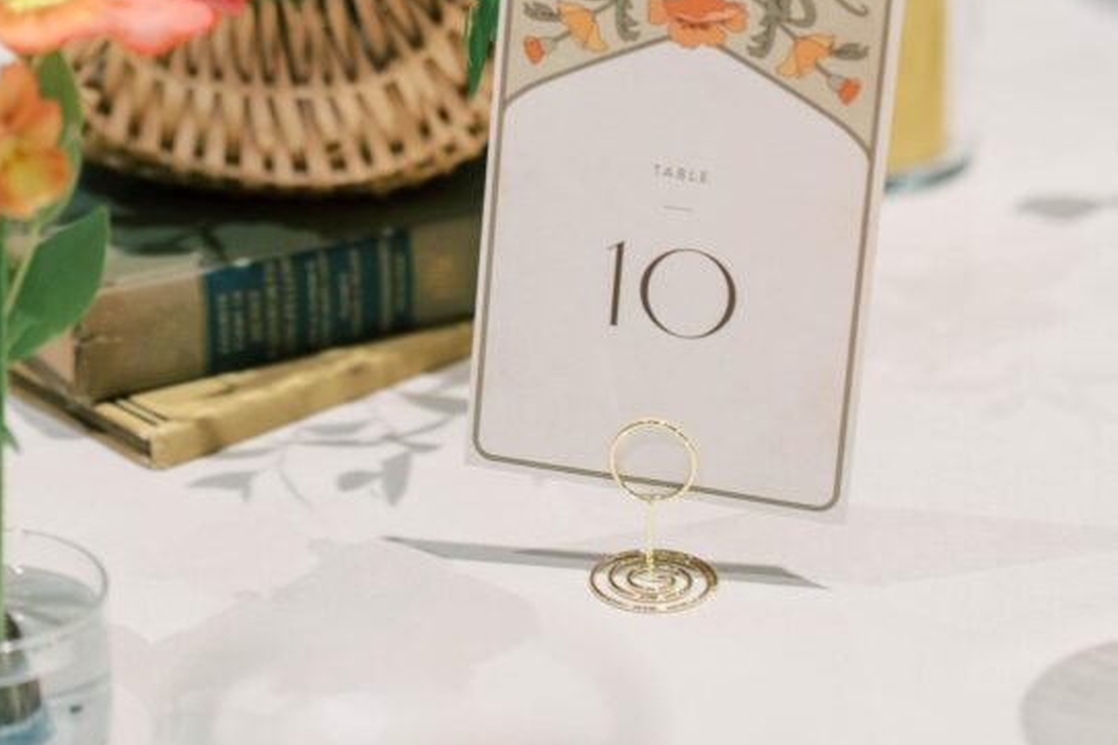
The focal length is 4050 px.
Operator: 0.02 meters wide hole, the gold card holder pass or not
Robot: No
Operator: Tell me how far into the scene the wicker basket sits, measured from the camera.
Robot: Approximately 1.44 meters
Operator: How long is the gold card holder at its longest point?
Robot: Approximately 0.06 meters
